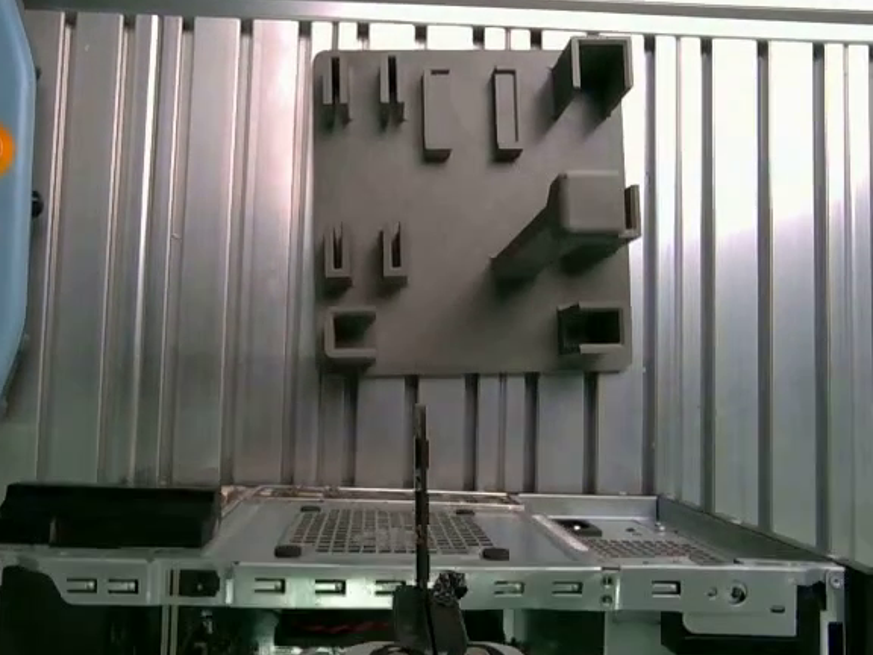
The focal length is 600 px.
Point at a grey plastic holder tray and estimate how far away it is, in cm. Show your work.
Location: (476, 217)
Opposite edges: (314, 210), (638, 203)
Apparent span = sqrt((638 - 314)^2 + (210 - 203)^2) = 324 px
Real span: about 20.2 cm
Depth = focal length * real span / apparent span = 600 * 20.2 / 324 = 37.4 cm
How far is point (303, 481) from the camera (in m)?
0.390
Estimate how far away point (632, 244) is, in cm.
40.4
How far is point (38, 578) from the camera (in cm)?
23.9
